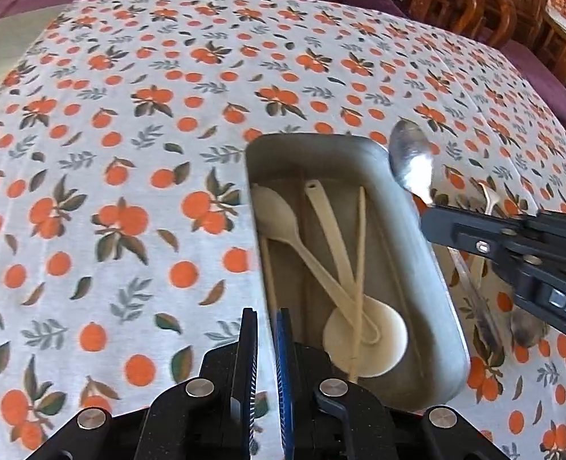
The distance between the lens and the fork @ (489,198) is 32.2 cm.
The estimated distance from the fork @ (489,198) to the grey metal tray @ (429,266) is 15.9 cm.
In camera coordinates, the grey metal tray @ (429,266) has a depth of 22.9 cm.
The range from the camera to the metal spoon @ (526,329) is 25.9 cm.
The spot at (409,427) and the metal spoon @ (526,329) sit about 27.4 cm from each other.
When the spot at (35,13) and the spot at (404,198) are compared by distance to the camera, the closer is the spot at (404,198).
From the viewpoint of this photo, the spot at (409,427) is 7.2 cm away.
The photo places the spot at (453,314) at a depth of 20.2 cm.
